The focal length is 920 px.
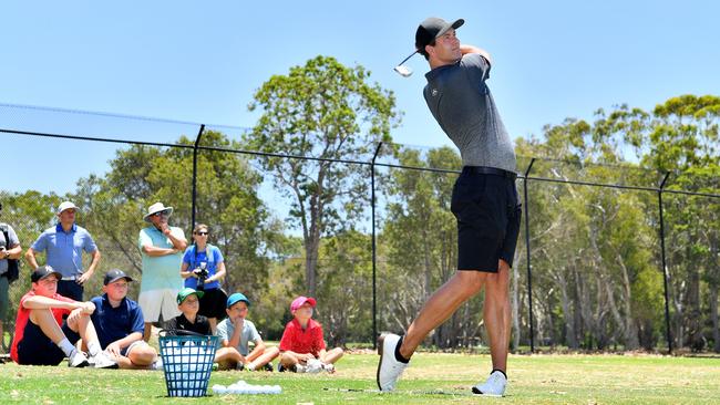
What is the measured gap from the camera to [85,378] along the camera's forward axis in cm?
632

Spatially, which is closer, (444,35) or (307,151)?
(444,35)

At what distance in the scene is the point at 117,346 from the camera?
829cm

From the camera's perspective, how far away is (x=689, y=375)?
10.2 meters

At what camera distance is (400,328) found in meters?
39.5

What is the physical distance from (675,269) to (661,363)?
24516 millimetres

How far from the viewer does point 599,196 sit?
37156 mm

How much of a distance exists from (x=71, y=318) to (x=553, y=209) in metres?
30.7

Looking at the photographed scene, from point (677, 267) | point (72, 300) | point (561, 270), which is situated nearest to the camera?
point (72, 300)

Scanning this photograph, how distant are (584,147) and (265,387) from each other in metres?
43.1

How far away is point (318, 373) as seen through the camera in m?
8.62

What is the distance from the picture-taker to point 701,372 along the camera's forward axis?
36.1ft

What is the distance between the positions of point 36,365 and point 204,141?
50.4ft

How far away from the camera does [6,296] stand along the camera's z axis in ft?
32.5

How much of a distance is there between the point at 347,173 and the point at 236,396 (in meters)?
18.6

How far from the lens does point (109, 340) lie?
862cm

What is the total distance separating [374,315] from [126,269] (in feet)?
22.7

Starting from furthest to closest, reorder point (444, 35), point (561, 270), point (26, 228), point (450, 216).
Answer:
point (561, 270) → point (450, 216) → point (26, 228) → point (444, 35)

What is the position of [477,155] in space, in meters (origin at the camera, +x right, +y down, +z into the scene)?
(0.66, -0.26, 5.14)

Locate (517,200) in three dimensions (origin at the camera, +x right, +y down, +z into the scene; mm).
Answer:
(906, -10, 5270)

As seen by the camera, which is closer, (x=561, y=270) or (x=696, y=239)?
(x=696, y=239)

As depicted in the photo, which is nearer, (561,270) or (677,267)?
(677,267)

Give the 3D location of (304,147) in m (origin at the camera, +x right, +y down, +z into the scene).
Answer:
(-1.94, -1.90, 31.86)
